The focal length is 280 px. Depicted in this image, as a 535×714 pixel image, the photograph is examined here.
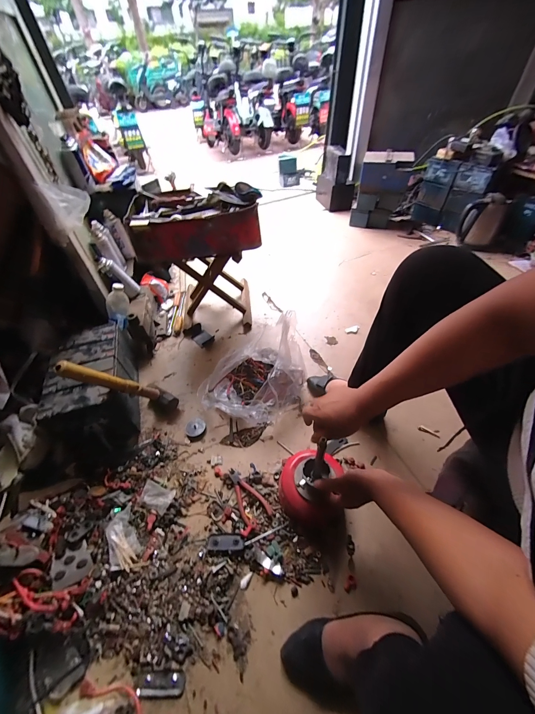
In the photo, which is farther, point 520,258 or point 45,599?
point 520,258

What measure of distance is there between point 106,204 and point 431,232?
157.1 cm

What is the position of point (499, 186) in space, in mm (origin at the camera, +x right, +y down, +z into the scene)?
(1112, -817, 1321)

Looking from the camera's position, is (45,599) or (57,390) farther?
(57,390)

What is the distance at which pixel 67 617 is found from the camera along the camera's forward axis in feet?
1.682

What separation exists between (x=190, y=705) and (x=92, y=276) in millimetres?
1002

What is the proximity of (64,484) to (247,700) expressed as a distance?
560mm

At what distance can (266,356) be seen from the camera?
87.7 cm

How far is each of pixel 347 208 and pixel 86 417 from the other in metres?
1.746

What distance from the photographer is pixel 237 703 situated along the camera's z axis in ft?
1.497

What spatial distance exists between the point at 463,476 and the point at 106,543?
0.724 metres

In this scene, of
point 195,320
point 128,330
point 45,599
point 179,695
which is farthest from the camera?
point 195,320

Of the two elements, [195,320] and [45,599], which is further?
[195,320]

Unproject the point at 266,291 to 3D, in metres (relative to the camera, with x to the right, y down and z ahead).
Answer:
(-0.006, -0.293, 1.242)

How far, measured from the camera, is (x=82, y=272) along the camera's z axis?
2.711 ft

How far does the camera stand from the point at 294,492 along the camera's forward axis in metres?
0.589

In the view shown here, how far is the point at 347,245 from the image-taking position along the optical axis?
144.3 centimetres

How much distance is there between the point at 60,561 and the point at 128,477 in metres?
0.186

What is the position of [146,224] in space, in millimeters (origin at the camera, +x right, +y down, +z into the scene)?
(-323, -354, 739)

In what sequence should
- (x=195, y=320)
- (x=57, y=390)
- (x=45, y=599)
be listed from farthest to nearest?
(x=195, y=320)
(x=57, y=390)
(x=45, y=599)

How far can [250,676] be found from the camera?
47.6 centimetres

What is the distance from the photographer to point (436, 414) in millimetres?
760

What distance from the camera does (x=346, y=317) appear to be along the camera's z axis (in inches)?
42.09
